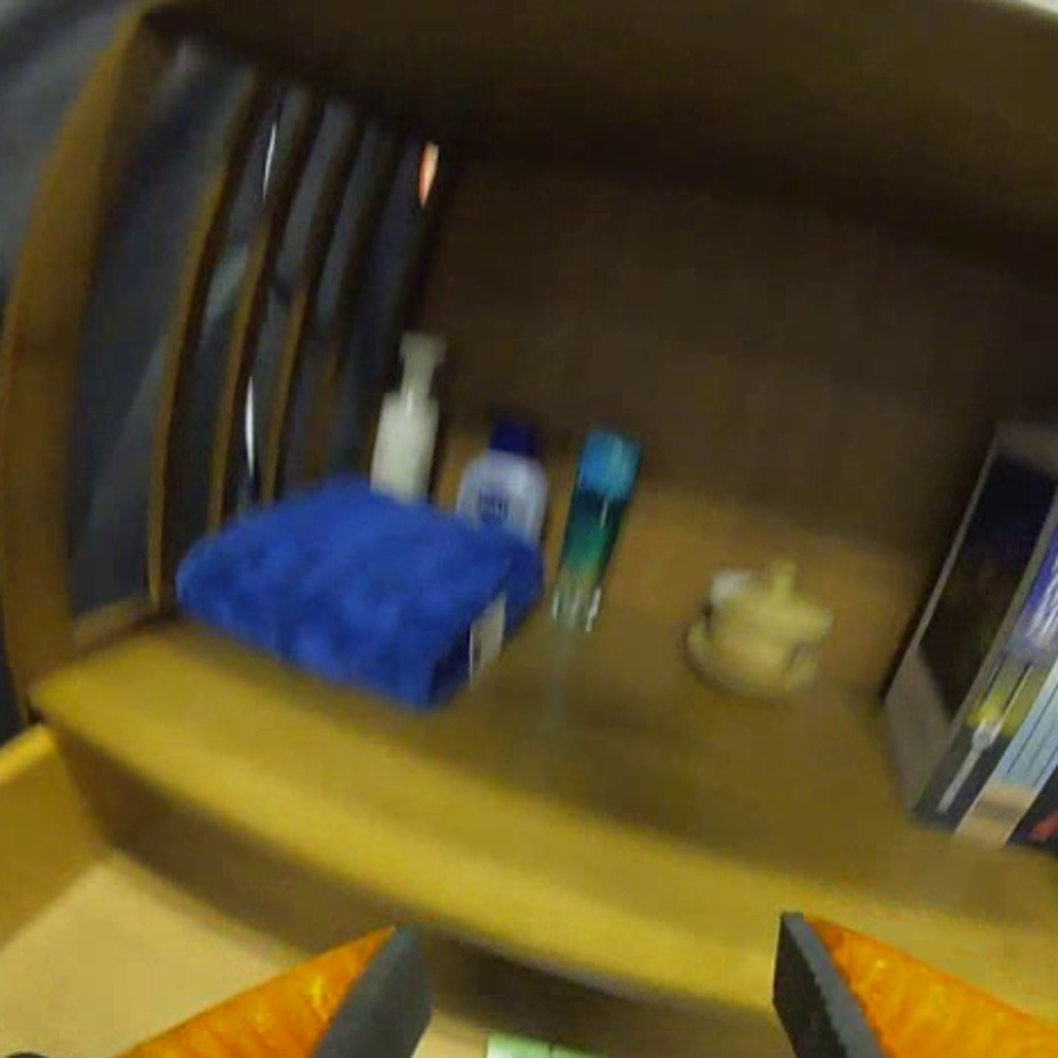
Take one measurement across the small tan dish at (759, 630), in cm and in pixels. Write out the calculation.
True size ≈ 8.5 cm
Opposite edges: (703, 611), (820, 646)
Size in the image = √((820 − 703)² + (646 − 611)²) = 122 px
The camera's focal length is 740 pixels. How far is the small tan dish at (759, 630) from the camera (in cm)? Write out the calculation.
Depth = focal length × true size ÷ size in the image = 740 × 8.5 ÷ 122 = 51.6 cm
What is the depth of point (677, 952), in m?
0.260
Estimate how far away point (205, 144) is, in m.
0.694
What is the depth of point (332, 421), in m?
0.508
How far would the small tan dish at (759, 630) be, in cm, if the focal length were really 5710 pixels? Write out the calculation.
Depth = focal length × true size ÷ size in the image = 5710 × 8.5 ÷ 122 = 397.8 cm
